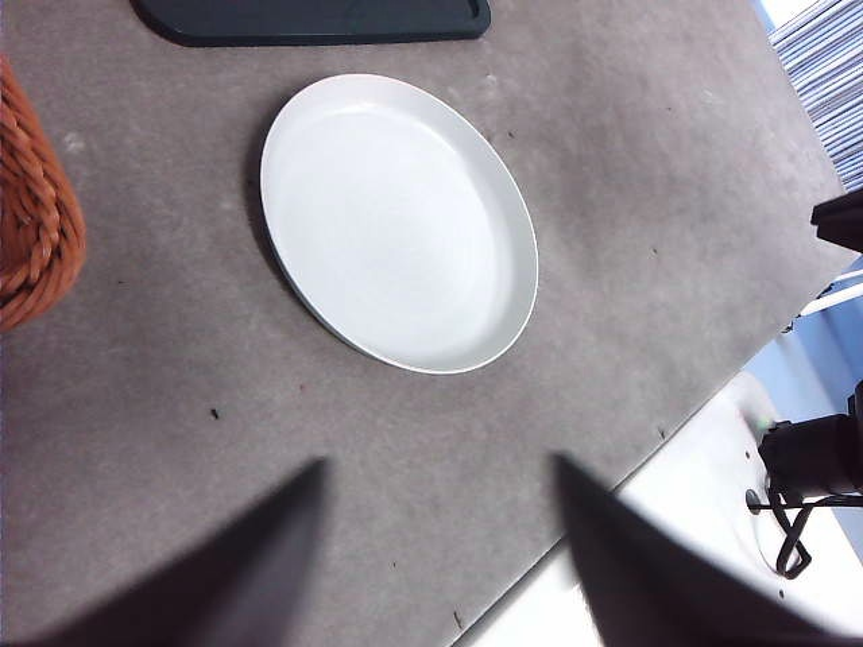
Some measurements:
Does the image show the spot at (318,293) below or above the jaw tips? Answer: above
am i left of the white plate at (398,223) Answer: no
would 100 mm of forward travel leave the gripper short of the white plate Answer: yes
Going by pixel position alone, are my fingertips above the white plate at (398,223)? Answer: no
